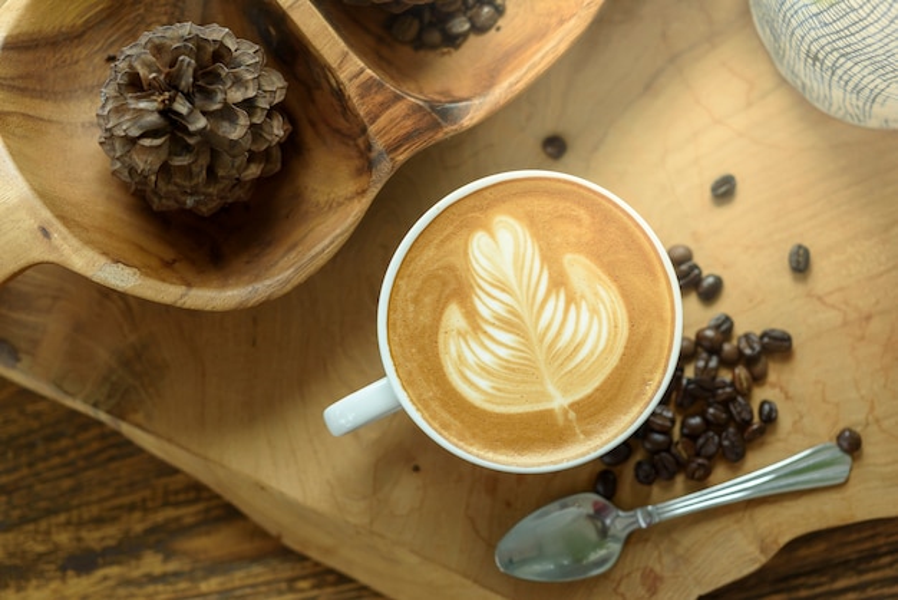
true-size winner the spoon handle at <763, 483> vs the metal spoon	metal spoon
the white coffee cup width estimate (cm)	10.0
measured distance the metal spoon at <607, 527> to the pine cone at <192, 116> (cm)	20.7
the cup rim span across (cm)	10.2
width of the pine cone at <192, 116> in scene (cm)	6.3
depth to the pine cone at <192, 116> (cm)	47.9
